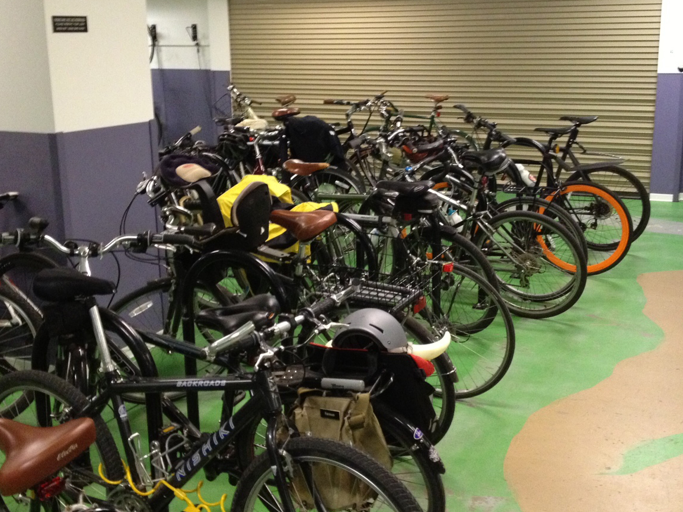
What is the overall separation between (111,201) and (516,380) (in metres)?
2.18

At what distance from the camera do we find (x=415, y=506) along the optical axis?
1.98 metres

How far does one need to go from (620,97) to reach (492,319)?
4.96 metres

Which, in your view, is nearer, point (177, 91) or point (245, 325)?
point (245, 325)

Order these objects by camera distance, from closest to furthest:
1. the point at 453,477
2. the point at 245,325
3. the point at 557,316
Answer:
the point at 245,325, the point at 453,477, the point at 557,316

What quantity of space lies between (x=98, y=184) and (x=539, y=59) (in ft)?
18.9

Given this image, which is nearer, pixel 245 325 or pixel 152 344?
pixel 245 325

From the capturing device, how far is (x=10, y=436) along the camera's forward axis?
206cm

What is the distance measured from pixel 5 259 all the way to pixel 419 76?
6.58m

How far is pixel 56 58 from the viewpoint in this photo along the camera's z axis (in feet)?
11.6

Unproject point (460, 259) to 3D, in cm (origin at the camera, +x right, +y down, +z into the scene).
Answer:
(61, 2, 408)

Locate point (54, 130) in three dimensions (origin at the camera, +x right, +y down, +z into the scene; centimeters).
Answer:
(-127, -56, 358)

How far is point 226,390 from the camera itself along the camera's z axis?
221cm

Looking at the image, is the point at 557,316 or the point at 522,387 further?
the point at 557,316

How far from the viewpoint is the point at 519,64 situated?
333 inches

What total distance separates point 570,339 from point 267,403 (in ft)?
9.14

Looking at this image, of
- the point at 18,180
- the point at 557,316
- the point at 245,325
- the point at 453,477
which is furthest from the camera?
the point at 557,316

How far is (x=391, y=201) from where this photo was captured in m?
3.84

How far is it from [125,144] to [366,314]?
2083 mm

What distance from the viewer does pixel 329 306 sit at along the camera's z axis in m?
2.52

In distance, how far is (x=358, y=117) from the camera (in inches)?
374

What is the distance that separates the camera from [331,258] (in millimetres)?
4080

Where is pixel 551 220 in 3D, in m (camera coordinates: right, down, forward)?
(1.15, -0.20, 4.39)
